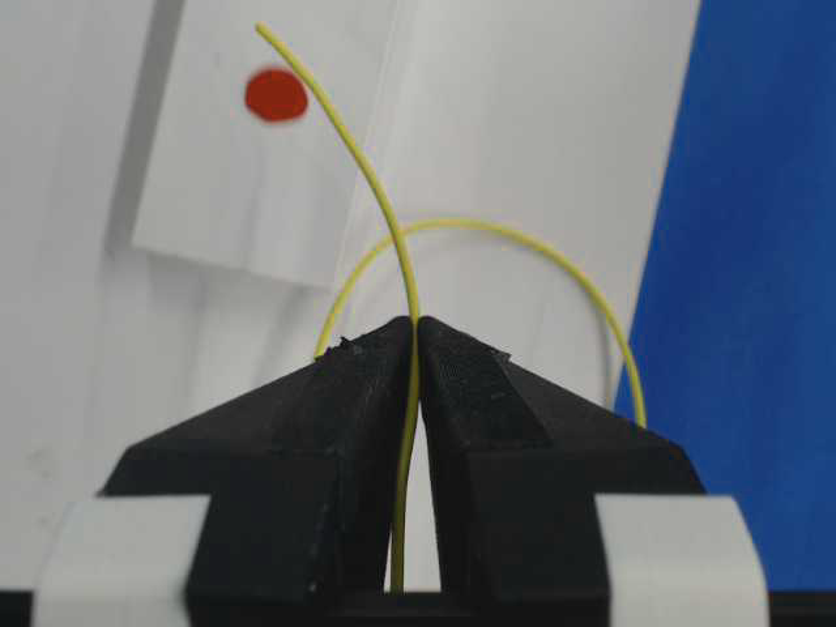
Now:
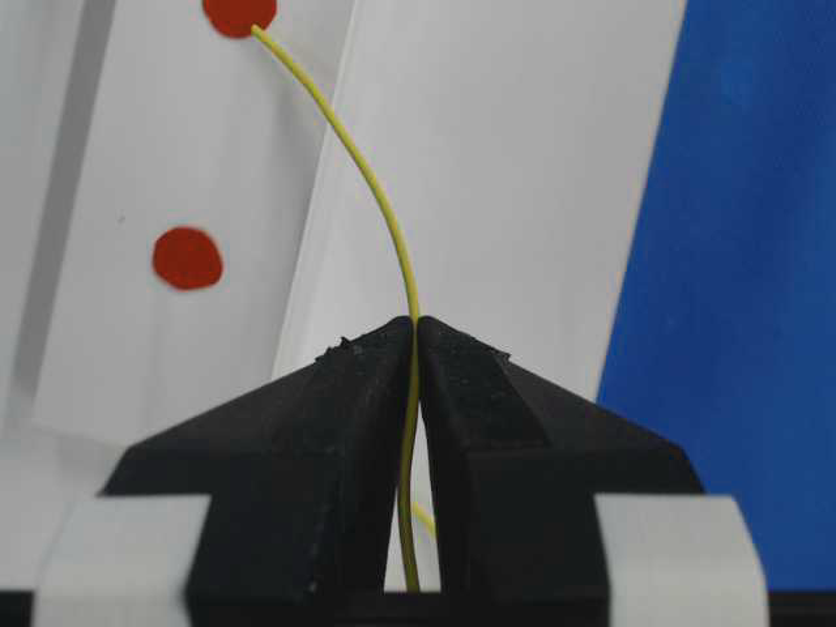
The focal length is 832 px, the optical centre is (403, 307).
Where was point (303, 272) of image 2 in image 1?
[377, 112]
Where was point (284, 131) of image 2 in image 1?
out of view
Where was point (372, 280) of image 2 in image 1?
[438, 128]
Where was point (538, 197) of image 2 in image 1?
[590, 54]
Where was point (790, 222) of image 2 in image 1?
[823, 80]
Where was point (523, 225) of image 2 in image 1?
[576, 79]
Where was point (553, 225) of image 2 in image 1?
[603, 80]
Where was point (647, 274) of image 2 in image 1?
[691, 129]
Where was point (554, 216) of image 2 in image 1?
[604, 71]
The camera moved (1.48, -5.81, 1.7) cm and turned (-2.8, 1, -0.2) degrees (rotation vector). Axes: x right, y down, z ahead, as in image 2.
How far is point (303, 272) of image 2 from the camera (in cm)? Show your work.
Match in image 1: (377, 112)
Lens distortion: small
Corrected for the turn = (377, 112) rotated by (2.8, -1, 0.2) degrees = (363, 68)
Shift in y = 68 - 272 = -204 px
Pixels from centre = 68 - 307 = -239 px
Depth = (focal length × move down - pixels from centre × move ahead) / shift = (832 × (-5.81) - (-239) × 1.7) / (-204) = (-4833.92 - (-406.3)) / (-204) = -4427.62 / (-204) = 21.7 cm
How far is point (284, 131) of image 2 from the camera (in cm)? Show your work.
Match in image 1: out of view, so can't triangulate
Depth ≈ 19.5 cm
